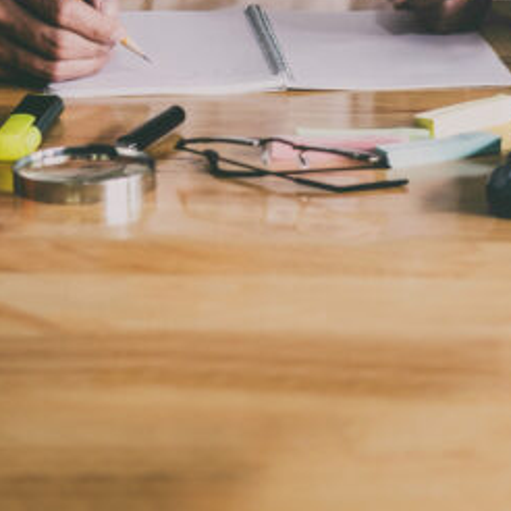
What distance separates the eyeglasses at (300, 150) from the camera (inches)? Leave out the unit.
44.4
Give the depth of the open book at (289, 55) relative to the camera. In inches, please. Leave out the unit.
53.0
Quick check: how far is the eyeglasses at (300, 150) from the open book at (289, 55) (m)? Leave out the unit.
0.230
